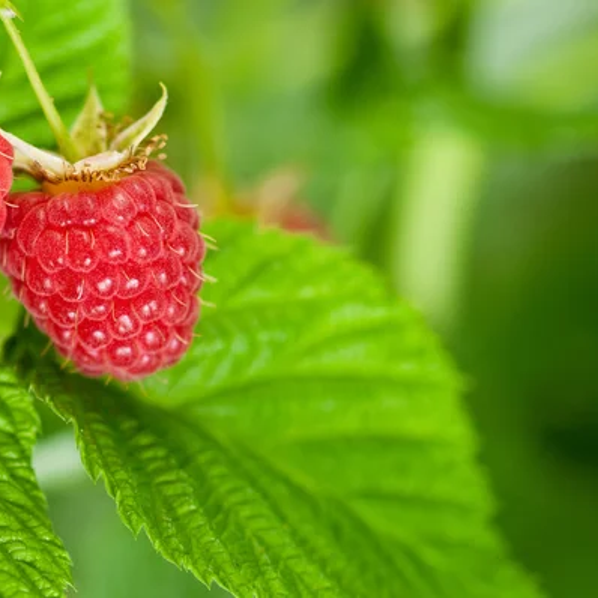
From where the camera sits, does the spot at (50, 281) lie nearer than the spot at (353, 358)?
yes
How far away does the spot at (42, 21) sit from the point where this was shot? No need to be exact. Don't use digits.
eighteen centimetres
how far away is the fruit cluster at (42, 238) from the camera in this shot
No need to be exact. Don't use digits.
fifteen centimetres
What's the depth to the ripe red raspberry at (108, 269)? No need to be exact. Don't use digits.
sixteen centimetres
does the green stalk at (41, 90) sit further than 6.7 centimetres away from the lens
yes
